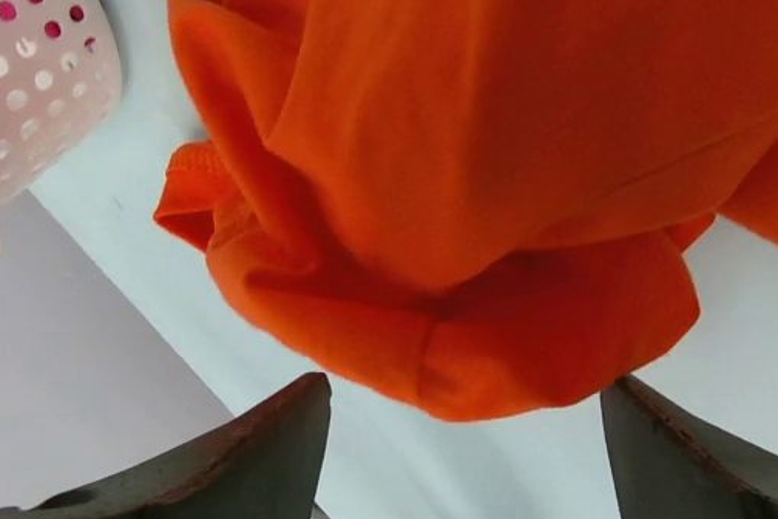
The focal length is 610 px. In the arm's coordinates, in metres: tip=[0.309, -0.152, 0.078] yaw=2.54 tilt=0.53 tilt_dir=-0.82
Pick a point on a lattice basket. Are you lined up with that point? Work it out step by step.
Lattice basket: pixel (27, 61)
Spot straight below the gripper: (464, 383)
Error right in the picture ≈ -0.190 m
Error up in the picture ≈ 0.035 m
Picture right, in the arm's axes = (cos(yaw), sin(yaw)) = (cos(2.54), sin(2.54)) = (-0.824, 0.566)
Picture up, in the arm's axes = (-sin(yaw), cos(yaw)) = (-0.566, -0.824)
Move = error right × picture right + error up × picture up = -0.190 × (-0.824, 0.566) + 0.035 × (-0.566, -0.824) = (0.137, -0.136) m
Goal = tip + move = (0.309, -0.152) + (0.137, -0.136) = (0.446, -0.288) m
Length of the move = √(0.137² + (-0.136)²) = 0.193 m
Lined up (within 0.02 m)? 0.193 ≥ 0.02, so no
